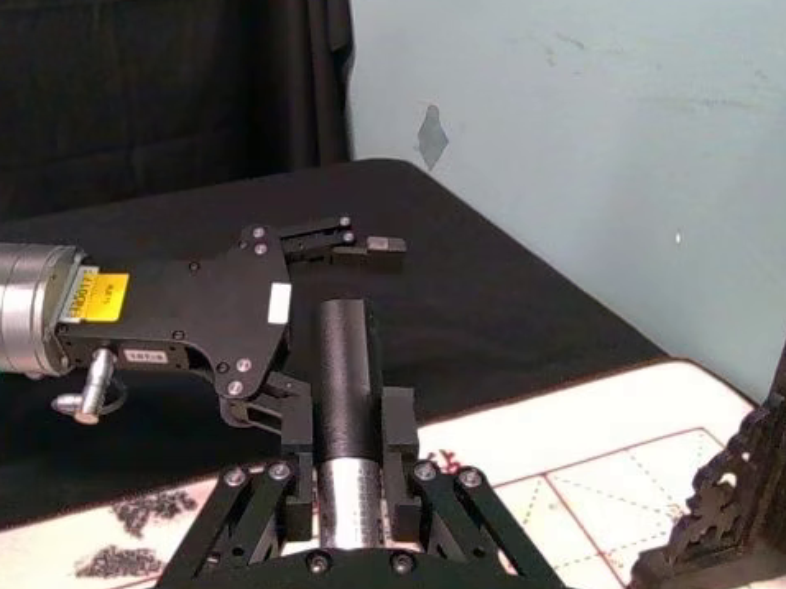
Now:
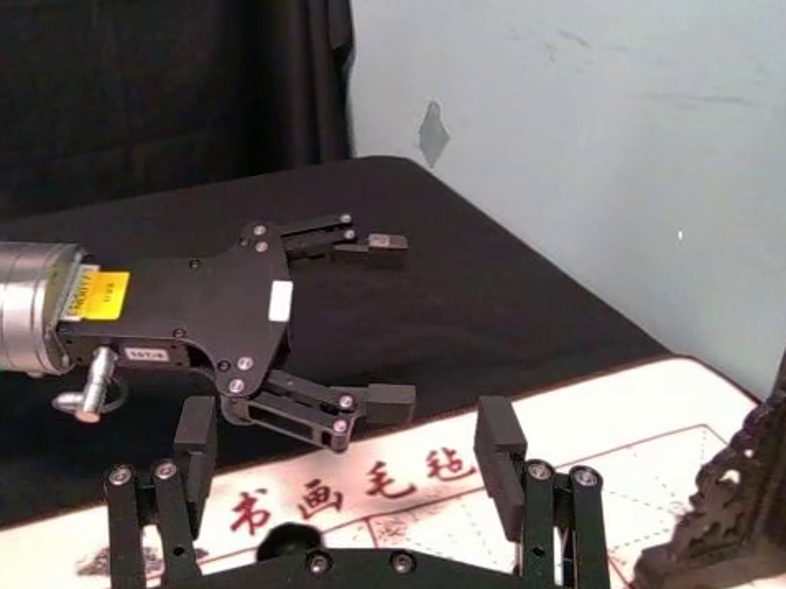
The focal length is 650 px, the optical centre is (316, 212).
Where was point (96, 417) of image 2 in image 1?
[95, 418]
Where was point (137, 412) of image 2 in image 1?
[135, 413]
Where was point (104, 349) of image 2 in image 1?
[103, 351]
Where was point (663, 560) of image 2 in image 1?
[660, 562]
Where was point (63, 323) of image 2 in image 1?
[62, 324]
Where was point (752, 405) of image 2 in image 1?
[749, 408]
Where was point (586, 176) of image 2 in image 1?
[585, 180]
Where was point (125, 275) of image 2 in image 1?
[125, 277]
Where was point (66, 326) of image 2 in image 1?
[65, 328]
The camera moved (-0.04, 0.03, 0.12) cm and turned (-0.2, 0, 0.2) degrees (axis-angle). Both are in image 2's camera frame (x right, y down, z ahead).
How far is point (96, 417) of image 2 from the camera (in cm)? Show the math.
Same point in image 1: (95, 418)
Lens distortion: small
Corrected for the turn = (95, 418) rotated by (0.2, 0, -0.2) degrees = (96, 416)
Shift in y = 416 - 417 = -1 px, too small to triangulate
Estimated depth ≈ 25.6 cm
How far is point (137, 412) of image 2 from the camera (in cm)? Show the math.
Same point in image 1: (135, 413)
Lens distortion: small
Corrected for the turn = (135, 413) rotated by (0.2, 0, -0.2) degrees = (136, 411)
Shift in x = 136 - 137 = -1 px, too small to triangulate
Estimated depth ≈ 41.6 cm
